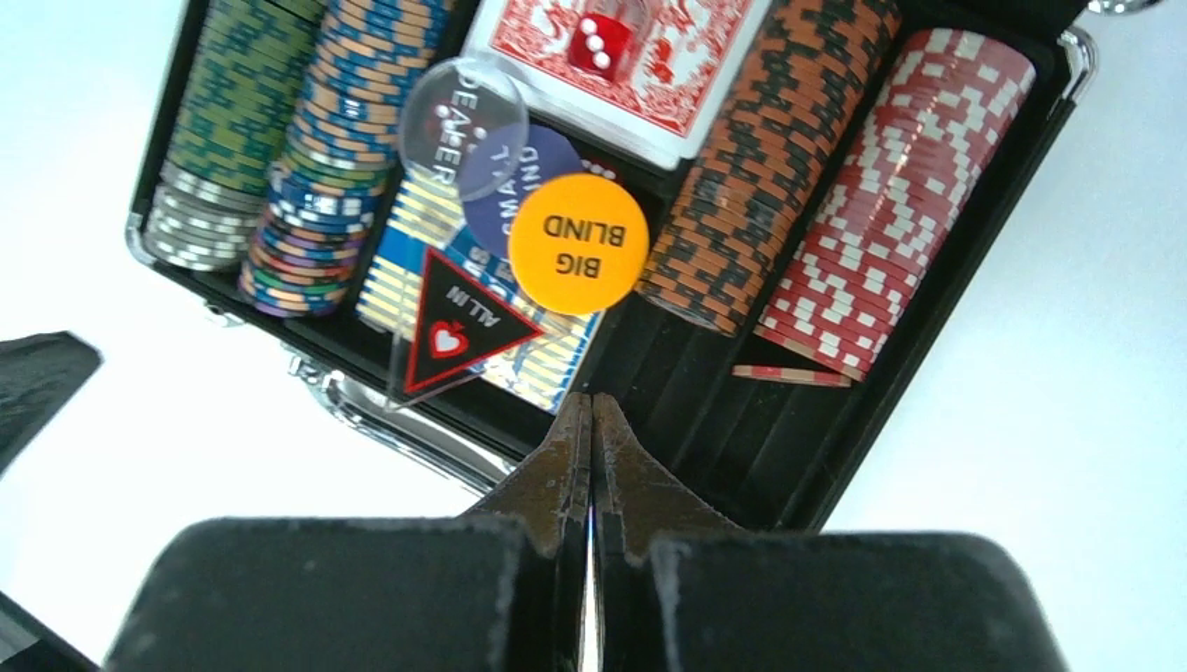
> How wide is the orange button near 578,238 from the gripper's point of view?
48mm
